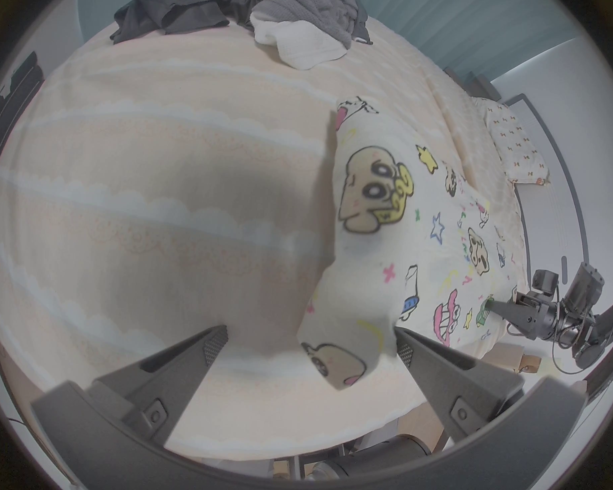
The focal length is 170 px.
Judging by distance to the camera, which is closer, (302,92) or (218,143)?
(218,143)

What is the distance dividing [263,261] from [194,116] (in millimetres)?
120

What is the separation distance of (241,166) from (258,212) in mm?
34

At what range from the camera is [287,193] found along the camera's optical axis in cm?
11.3

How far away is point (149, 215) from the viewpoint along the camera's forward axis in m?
0.079

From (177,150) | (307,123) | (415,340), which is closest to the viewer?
(415,340)

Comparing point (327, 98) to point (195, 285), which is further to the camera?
point (327, 98)

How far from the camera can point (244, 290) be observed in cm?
9.4

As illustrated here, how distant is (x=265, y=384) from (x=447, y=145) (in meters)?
0.407

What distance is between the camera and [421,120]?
211 mm

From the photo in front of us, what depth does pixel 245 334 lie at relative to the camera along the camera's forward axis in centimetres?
9.0

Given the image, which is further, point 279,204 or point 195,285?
point 279,204

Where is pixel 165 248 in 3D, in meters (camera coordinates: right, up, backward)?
(-0.080, -0.002, -0.081)

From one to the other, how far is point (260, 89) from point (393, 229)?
0.159 meters

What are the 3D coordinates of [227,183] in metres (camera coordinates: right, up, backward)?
(-0.050, 0.038, -0.099)

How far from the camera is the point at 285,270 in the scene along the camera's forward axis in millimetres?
104

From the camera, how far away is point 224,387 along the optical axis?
0.261 ft

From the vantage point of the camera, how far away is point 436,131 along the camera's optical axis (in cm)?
22.1

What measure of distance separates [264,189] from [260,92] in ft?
0.324

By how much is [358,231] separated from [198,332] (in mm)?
99

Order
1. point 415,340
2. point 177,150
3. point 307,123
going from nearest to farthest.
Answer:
point 415,340
point 177,150
point 307,123

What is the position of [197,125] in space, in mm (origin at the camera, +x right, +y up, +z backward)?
(-78, 86, -96)

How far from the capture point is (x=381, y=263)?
0.068 metres
